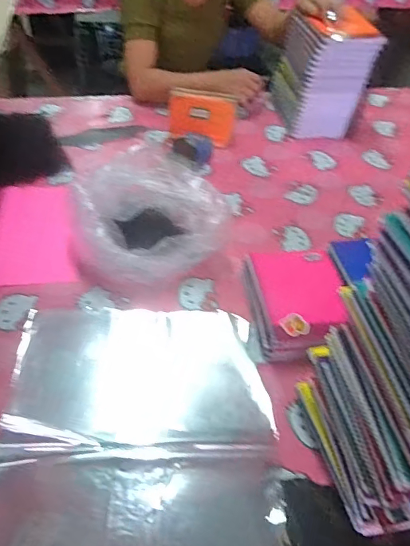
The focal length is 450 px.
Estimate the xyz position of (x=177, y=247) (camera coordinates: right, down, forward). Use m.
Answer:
(-0.051, -0.045, 0.836)

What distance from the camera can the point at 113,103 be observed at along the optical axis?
4.277 feet

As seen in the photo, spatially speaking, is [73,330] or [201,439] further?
[73,330]

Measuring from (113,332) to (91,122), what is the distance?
694 millimetres

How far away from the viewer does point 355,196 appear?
108.9 centimetres

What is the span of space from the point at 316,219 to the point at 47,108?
0.789 metres

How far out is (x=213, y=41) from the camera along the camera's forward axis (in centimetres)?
145.0

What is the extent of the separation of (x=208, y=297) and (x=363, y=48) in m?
0.746

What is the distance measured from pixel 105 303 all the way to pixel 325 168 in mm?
664

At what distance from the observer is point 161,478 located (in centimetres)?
61.9

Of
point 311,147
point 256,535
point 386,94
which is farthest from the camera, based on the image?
point 386,94

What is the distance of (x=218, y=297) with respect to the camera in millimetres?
852

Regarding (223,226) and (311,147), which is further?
(311,147)

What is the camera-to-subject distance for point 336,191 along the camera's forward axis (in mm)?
1105

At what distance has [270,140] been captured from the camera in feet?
4.131

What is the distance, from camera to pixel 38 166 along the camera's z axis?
4.096 feet

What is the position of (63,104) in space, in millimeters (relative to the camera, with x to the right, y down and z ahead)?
(-400, -474, 1290)

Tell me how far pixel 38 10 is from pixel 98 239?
1569 mm

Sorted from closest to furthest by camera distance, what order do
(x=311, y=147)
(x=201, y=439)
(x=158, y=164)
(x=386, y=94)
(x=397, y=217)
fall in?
(x=397, y=217)
(x=201, y=439)
(x=158, y=164)
(x=311, y=147)
(x=386, y=94)

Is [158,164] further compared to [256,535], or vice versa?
[158,164]

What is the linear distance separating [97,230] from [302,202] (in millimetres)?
503

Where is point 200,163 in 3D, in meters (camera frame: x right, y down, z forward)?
(-0.012, -0.265, 1.119)

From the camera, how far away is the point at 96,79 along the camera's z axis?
7.771 feet
